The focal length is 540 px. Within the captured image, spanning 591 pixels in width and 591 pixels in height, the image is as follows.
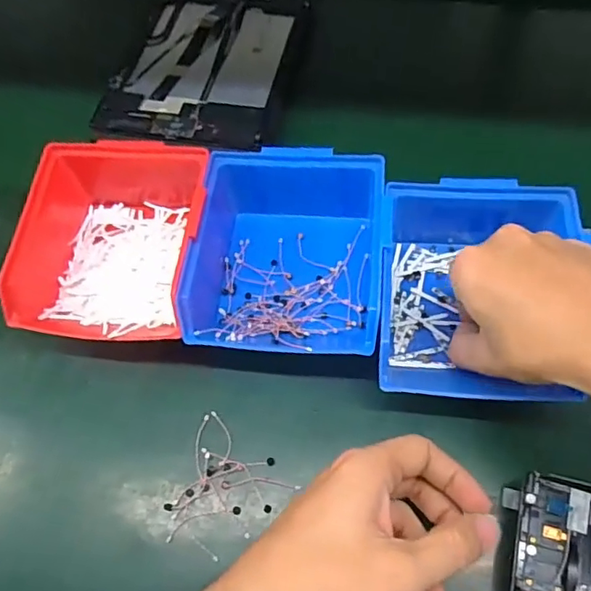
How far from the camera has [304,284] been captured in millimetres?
392

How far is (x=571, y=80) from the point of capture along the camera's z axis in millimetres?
741

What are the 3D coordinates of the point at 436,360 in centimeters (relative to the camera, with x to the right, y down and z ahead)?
(9.6, 4.4, 36.1)

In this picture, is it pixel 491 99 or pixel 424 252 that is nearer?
pixel 424 252

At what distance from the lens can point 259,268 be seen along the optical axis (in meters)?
0.402

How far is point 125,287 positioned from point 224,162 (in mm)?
110

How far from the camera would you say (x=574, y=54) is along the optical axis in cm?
73.1

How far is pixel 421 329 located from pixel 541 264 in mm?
115

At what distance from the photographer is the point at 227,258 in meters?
0.406

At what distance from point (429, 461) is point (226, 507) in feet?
0.429

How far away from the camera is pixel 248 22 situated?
1.732ft

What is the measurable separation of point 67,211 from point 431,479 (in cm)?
31.9

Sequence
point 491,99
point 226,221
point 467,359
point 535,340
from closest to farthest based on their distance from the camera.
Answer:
point 535,340 → point 467,359 → point 226,221 → point 491,99

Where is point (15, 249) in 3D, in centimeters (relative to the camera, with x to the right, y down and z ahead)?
(-17.8, -2.9, 35.0)

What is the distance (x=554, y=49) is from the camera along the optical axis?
75.5 centimetres

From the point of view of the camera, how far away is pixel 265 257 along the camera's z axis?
1.332 ft

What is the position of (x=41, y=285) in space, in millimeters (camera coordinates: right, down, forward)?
(-175, -6, 377)

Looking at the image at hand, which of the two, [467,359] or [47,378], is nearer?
[467,359]

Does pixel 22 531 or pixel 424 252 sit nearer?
pixel 22 531

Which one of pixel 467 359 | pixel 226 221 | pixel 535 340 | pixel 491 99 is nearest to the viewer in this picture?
pixel 535 340

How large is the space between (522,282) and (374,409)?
136 mm

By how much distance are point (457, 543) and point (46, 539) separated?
25.1 centimetres

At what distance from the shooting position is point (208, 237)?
0.364 meters
